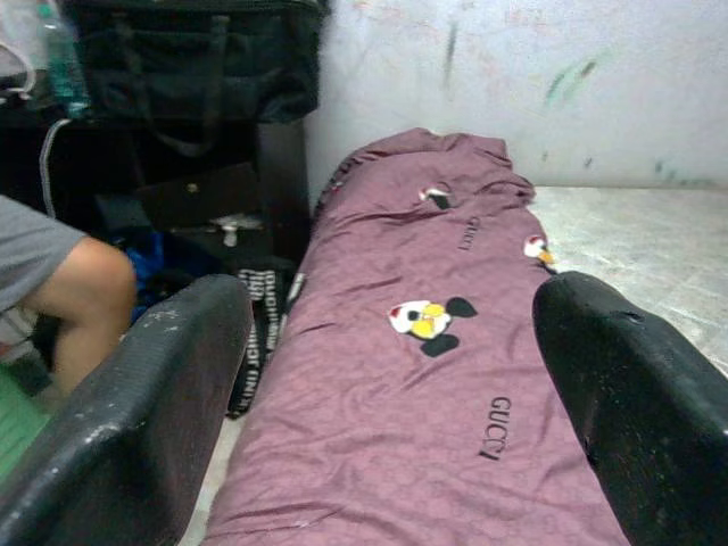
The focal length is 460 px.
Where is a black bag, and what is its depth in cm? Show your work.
Pixel: (211, 61)
Opposite edges: (87, 78), (316, 78)
Size in the image = 316 − 87 = 229 px
Real size ≈ 44.2 cm
Depth = focal length × real size ÷ size in the image = 460 × 44.2 ÷ 229 = 88.8 cm
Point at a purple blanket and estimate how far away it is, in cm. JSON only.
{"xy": [407, 421], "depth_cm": 52.5}
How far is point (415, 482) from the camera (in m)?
0.452
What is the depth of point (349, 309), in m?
0.728
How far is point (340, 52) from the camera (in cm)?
117.5
